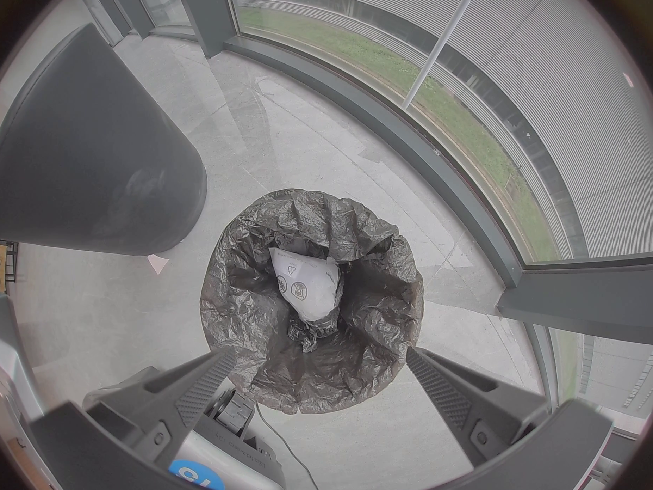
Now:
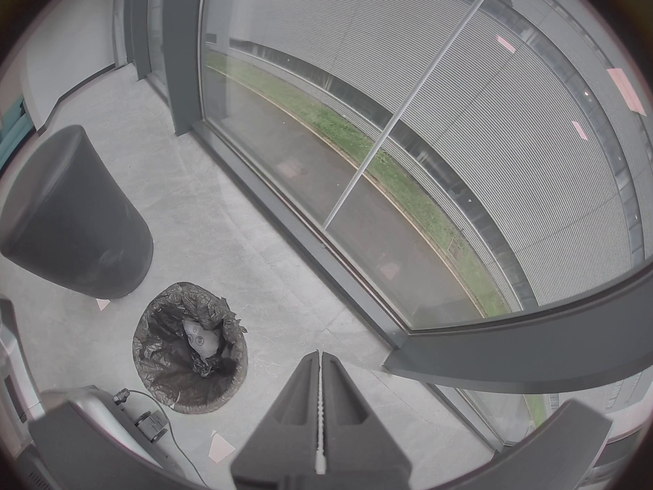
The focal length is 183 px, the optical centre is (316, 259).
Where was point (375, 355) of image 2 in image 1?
[490, 294]
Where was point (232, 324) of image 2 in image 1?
[399, 246]
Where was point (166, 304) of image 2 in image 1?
[258, 222]
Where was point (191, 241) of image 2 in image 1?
[257, 157]
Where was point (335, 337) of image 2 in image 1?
[455, 271]
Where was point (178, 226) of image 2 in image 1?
[235, 143]
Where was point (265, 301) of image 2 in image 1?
hidden
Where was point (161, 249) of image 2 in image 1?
[217, 175]
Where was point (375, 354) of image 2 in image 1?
[491, 293]
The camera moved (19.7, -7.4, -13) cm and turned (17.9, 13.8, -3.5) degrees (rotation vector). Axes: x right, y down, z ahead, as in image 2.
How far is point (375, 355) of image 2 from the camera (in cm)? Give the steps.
Same point in image 1: (490, 294)
Lens distortion: too large to triangulate
Depth by eye ~ 61.2 cm
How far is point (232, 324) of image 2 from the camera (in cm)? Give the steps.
Same point in image 1: (399, 246)
Lens distortion: too large to triangulate
Depth by eye ~ 31.6 cm
